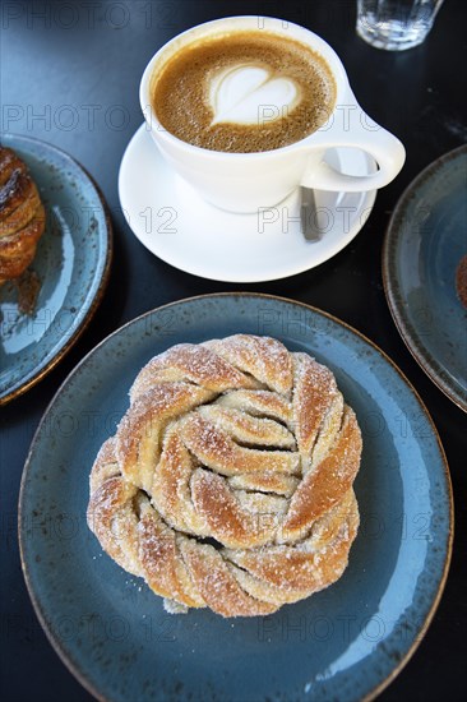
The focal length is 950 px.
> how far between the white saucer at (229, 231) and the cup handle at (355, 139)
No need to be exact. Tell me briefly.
Around 0.09 m.
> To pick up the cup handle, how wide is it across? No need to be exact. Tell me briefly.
I'd say 0.04 m.
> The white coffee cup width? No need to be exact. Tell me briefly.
It's about 0.09 m across.
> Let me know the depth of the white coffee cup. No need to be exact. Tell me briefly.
0.45 m.
